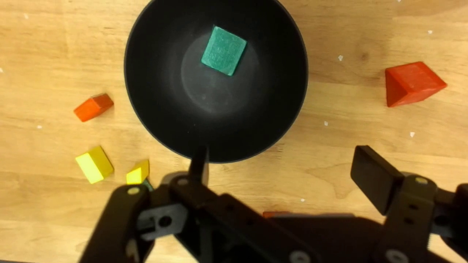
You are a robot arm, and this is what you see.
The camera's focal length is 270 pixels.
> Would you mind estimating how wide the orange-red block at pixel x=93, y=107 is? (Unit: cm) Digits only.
2.1
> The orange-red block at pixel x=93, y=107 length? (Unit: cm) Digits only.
4.1
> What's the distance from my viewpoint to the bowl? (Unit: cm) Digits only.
31.5
